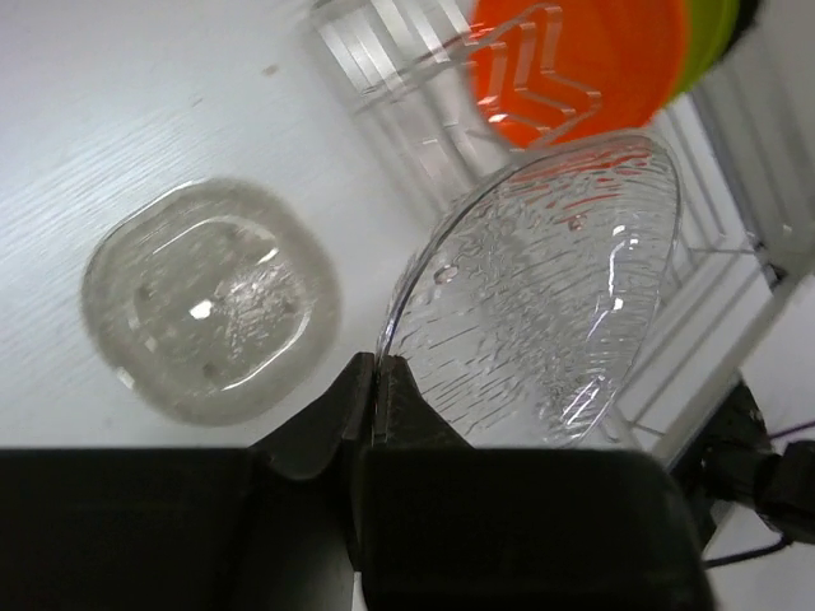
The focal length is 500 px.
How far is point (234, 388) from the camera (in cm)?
32.8
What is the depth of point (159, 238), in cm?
30.8
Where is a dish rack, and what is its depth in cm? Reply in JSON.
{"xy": [395, 56], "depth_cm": 37.6}
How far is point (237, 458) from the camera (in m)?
0.037
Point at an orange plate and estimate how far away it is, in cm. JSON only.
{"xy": [567, 69], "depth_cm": 34.5}
